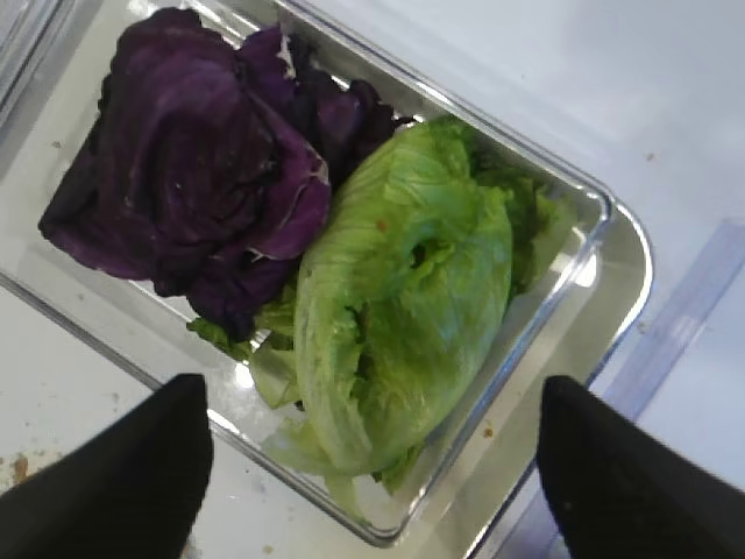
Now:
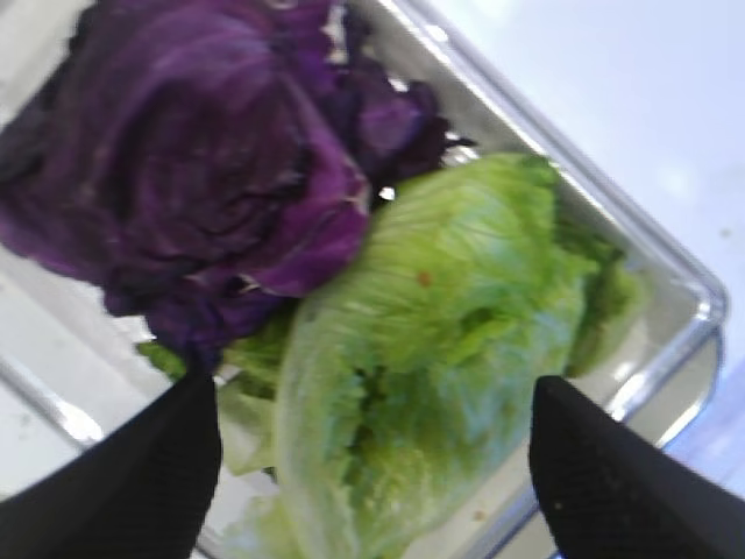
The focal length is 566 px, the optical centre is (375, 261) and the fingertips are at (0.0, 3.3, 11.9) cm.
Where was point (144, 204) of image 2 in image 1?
[170, 206]
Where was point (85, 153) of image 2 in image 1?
[123, 176]
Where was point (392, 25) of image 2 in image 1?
[329, 41]
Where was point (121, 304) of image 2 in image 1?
[169, 287]
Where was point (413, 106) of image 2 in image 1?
[356, 99]
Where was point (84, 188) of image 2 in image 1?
[126, 201]
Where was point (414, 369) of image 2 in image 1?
[388, 298]
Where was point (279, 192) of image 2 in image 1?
[262, 179]
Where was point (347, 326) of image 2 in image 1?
[334, 274]
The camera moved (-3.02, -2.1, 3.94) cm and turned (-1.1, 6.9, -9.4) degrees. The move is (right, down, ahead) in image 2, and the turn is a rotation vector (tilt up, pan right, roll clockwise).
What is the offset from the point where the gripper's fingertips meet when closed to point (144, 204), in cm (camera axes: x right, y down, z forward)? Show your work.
Same point in image 1: (170, 206)
Lens distortion: small
Without the rotation = (170, 206) rotated by (1.1, -6.9, 9.4) degrees = (102, 152)
Disparity in y = 152 - 204 = -52 px
Pixels from centre = 152 - 261 = -109 px
Depth = (focal length * move down - pixels from centre * move ahead) / disparity = (566 * (-2.1) - (-109) * 3.94) / (-52) = (-1188.6 - (-429.46)) / (-52) = -759.14 / (-52) = 14.6 cm
Right of the camera = (x - centre x) * depth / focal length = (144 - 375) * 14.6 / 566 = -6.0 cm
Down from the camera = (y - centre y) * depth / focal length = (204 - 261) * 14.6 / 566 = -1.5 cm
Offset = (right, down, depth) - fingertips = (-6.0, -1.5, 14.6) - (0.0, 3.3, 11.9) = (-6.0, -4.8, 2.7) cm
Is that point where the fingertips would close? no
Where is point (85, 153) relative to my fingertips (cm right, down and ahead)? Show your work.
Same point in image 1: (123, 176)
Lens distortion: small
Without the rotation = (123, 176) rotated by (1.1, -6.9, 9.4) degrees = (55, 111)
Disparity in y = 111 - 153 = -42 px
Pixels from centre = 111 - 261 = -150 px
Depth = (focal length * move down - pixels from centre * move ahead) / disparity = (566 * (-2.1) - (-150) * 3.94) / (-42) = (-1188.6 - (-591)) / (-42) = -597.6 / (-42) = 14.2 cm
Right of the camera = (x - centre x) * depth / focal length = (85 - 375) * 14.2 / 566 = -7.3 cm
Down from the camera = (y - centre y) * depth / focal length = (153 - 261) * 14.2 / 566 = -2.7 cm
Offset = (right, down, depth) - fingertips = (-7.3, -2.7, 14.2) - (0.0, 3.3, 11.9) = (-7.3, -6.0, 2.3) cm
Is that point where the fingertips would close? no
